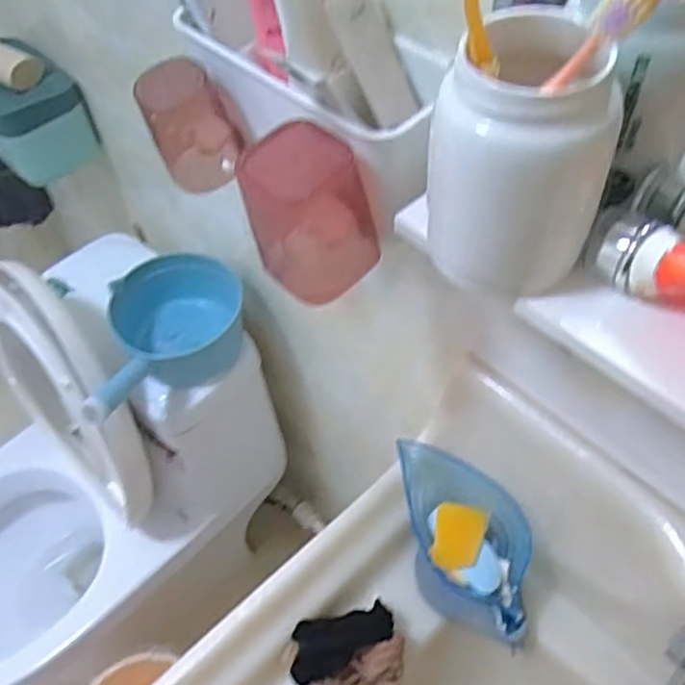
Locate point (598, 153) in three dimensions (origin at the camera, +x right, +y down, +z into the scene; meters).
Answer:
(0.118, -0.087, 0.311)

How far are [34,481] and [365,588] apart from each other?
35.53 inches

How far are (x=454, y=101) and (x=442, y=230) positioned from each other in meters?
0.078

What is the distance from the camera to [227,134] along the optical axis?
1.709ft

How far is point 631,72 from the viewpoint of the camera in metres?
0.333

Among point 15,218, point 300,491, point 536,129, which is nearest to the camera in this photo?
point 536,129

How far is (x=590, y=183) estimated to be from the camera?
1.066 feet

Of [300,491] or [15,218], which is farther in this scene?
[15,218]

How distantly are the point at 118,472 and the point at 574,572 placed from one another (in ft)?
1.925

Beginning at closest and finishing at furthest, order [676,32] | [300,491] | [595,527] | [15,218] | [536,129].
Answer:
1. [536,129]
2. [676,32]
3. [595,527]
4. [300,491]
5. [15,218]

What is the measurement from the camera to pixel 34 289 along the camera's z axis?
2.692ft

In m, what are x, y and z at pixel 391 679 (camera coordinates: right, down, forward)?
(0.041, 0.283, 0.567)

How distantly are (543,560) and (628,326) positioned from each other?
0.999 ft

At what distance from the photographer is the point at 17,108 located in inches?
38.36

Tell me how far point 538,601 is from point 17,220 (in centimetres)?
160.2

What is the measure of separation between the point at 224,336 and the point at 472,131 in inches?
24.30

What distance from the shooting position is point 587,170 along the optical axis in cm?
31.6

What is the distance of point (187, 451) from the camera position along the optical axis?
958mm

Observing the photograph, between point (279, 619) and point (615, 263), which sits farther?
point (279, 619)

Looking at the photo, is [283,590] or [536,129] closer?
[536,129]

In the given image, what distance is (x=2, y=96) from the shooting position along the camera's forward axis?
1.008 meters

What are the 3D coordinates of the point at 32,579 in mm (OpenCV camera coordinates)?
(-608, 465, 1324)

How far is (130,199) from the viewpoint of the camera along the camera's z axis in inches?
45.91
